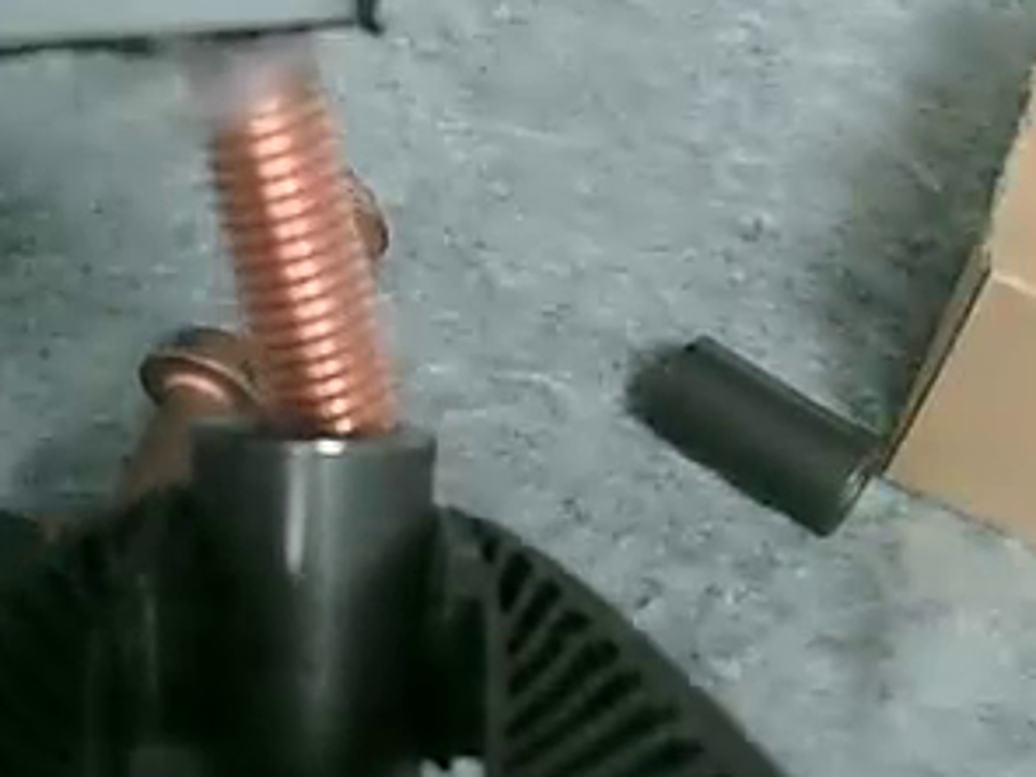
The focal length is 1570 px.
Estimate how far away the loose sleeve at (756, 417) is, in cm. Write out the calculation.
Actual size ≈ 1.8 cm
Edge pixels: (725, 477), (778, 378)
Size in pixels = √((778 - 725)² + (477 - 378)²) = 112 px
Distance from the camera = focal length × actual size / size in pixels = 1570 × 1.8 / 112 = 25.2 cm
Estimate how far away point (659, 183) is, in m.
0.304
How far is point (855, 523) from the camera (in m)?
0.252
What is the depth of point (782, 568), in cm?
24.5
